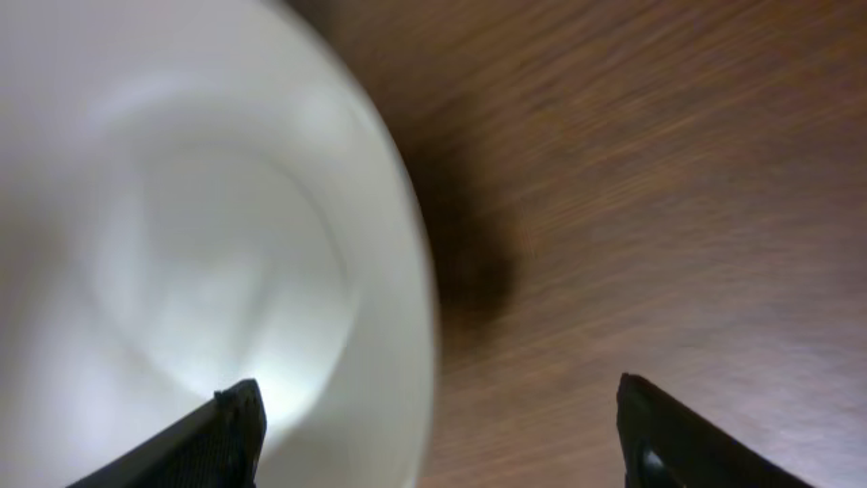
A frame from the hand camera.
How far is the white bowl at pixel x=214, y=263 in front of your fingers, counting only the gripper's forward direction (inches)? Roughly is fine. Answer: around 3in
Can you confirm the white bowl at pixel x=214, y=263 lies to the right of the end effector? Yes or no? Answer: no
